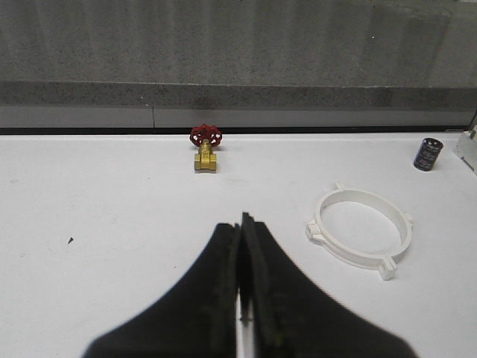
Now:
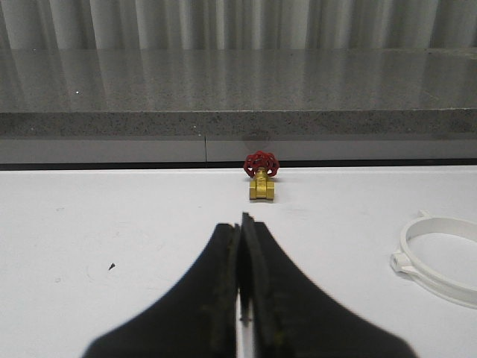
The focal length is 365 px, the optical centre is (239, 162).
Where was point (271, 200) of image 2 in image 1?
[214, 170]
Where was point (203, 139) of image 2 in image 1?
[149, 108]
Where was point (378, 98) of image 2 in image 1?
[315, 70]
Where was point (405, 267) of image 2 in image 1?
[316, 235]
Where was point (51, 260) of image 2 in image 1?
[13, 235]
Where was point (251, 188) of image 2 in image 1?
[196, 161]
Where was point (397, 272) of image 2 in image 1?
[310, 238]
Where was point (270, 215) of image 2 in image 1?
[213, 185]
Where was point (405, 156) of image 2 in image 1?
[334, 124]
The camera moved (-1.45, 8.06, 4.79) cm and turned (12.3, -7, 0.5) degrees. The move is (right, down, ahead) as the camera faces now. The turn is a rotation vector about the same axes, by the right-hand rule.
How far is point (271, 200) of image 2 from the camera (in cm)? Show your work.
Match in image 1: (214, 170)
Lens distortion: small
With the camera's turn undone = (214, 170) rotated by (-12.3, 7, -0.5) degrees = (259, 250)
Disparity in y = 250 - 200 = 50 px
Pixels from centre = 250 - 162 = 88 px
Depth = (focal length × move down - pixels from centre × move ahead) / disparity = (365 × 8.06 - 88 × 4.79) / 50 = (2941.9 - 421.52) / 50 = 2520.38 / 50 = 50.4 cm
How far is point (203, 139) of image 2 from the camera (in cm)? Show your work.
Match in image 1: (149, 108)
Lens distortion: small
With the camera's turn undone = (149, 108) rotated by (-12.3, 7, -0.5) degrees = (196, 188)
Disparity in y = 188 - 139 = 49 px
Pixels from centre = 188 - 162 = 26 px
Depth = (focal length × move down - pixels from centre × move ahead) / disparity = (365 × 8.06 - 26 × 4.79) / 49 = (2941.9 - 124.54) / 49 = 2817.36 / 49 = 57.5 cm
